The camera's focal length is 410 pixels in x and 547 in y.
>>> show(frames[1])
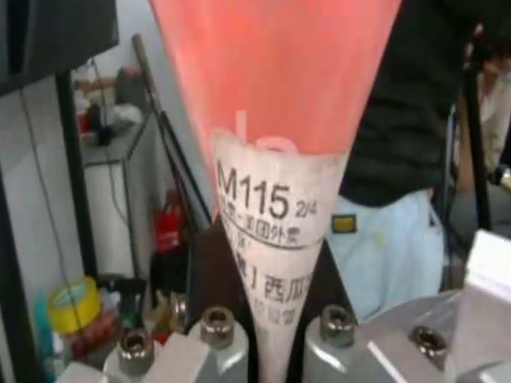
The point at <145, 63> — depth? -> Roughly 7.9 feet
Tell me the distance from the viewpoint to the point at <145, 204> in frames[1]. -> Roughly 7.3 feet
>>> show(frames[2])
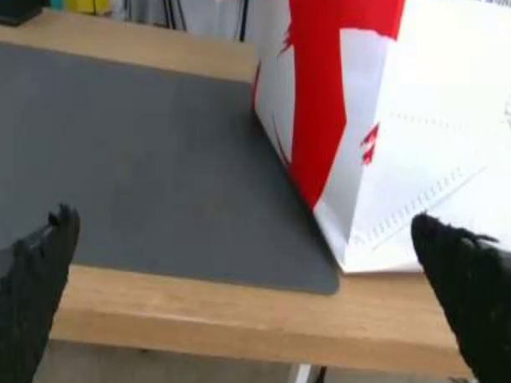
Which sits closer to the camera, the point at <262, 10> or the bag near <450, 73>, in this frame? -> The bag near <450, 73>
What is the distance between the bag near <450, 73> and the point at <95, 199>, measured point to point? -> Roughly 0.9 feet
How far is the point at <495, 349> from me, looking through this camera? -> Roughly 0.3 feet
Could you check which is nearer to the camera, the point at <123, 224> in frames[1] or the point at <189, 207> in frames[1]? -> The point at <123, 224> in frames[1]
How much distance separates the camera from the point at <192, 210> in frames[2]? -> Roughly 1.1 feet
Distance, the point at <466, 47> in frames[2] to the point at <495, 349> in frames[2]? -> Roughly 0.7 feet
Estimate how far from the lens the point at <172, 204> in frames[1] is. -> Roughly 9.2 feet
